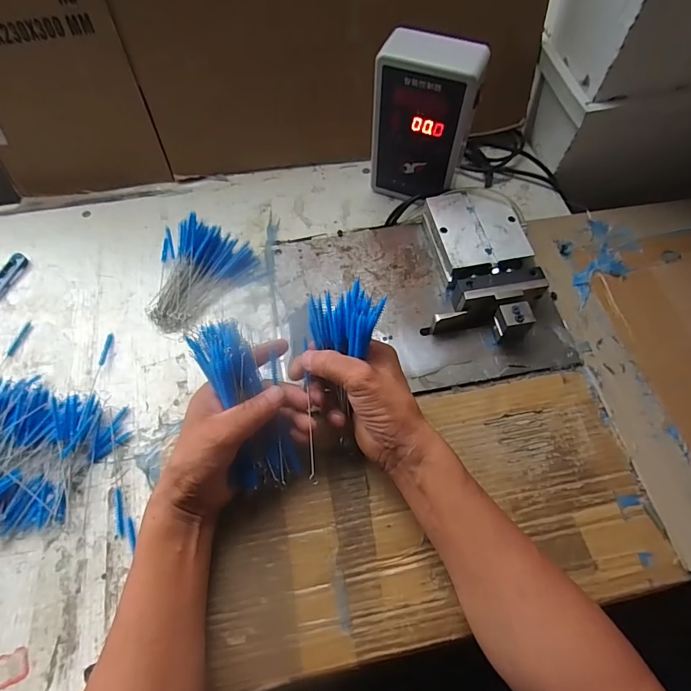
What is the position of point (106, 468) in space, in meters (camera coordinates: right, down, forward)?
(-0.238, 0.122, 0.417)

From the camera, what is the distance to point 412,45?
0.435 meters

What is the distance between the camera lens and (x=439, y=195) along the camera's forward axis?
52.0cm

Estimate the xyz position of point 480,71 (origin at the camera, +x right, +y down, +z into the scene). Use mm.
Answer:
(135, -274, 421)

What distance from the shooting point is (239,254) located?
1.729 feet

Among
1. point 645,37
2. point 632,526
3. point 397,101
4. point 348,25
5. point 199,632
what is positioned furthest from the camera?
point 645,37

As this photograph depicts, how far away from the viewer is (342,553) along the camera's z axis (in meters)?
0.376

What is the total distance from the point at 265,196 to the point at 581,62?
43.1cm

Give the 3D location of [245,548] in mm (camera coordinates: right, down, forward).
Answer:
(-91, 185, 383)

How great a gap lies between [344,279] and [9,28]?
1.573 feet

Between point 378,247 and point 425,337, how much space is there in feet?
0.454

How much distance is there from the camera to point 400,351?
0.463m

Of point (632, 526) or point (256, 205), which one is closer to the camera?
point (632, 526)

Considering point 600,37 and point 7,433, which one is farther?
point 600,37

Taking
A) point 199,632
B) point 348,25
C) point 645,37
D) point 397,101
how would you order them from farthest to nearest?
point 645,37
point 348,25
point 397,101
point 199,632

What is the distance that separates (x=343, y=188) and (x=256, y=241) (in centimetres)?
14.8

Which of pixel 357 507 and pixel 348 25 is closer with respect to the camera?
pixel 357 507

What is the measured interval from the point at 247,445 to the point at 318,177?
16.28 inches

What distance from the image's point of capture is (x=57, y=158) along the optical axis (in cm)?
58.9

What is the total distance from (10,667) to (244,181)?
578 millimetres

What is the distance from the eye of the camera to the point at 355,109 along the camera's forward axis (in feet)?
1.930

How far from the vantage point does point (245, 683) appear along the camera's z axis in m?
0.337

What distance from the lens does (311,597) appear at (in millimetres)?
362
